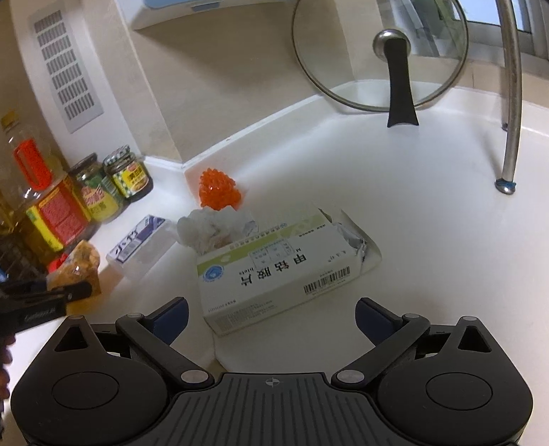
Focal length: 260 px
Give me the range from the camera to the tabletop at (415, 204).
[a] 12.7 centimetres
[b] 24.7 centimetres
[b] 24.7 centimetres
Is the tissue wad at (209, 229) less than 14 centimetres away from where the picture was taken?
[a] No
[b] Yes
[a] No
Which object lies further away from the lens, the medicine box at (273, 271) or pixel (135, 346)?
[a] pixel (135, 346)
[b] the medicine box at (273, 271)
[b] the medicine box at (273, 271)
i need the depth for pixel (373, 294)
[a] 32.4 centimetres
[b] 18.2 centimetres
[b] 18.2 centimetres
Estimate the distance from the camera to pixel (140, 144).
[a] 45.4 centimetres
[b] 22.5 centimetres
[a] 45.4 centimetres
